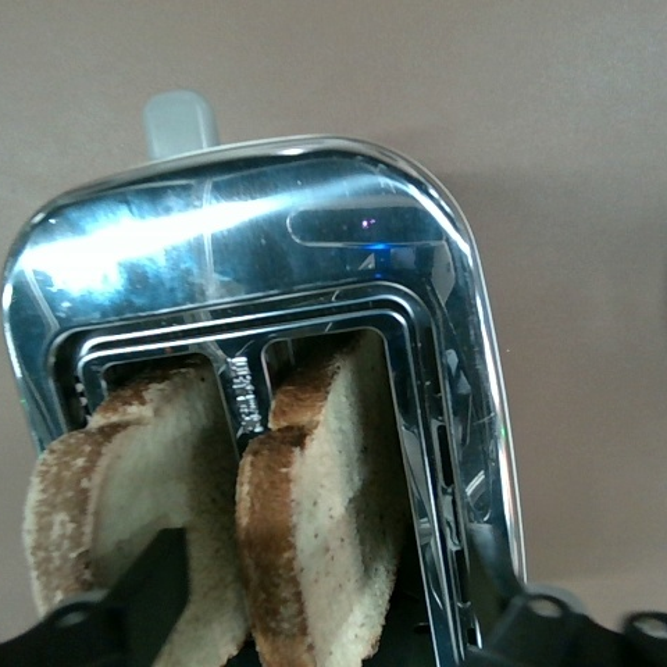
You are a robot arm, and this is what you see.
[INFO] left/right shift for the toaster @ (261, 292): Left: 2cm.
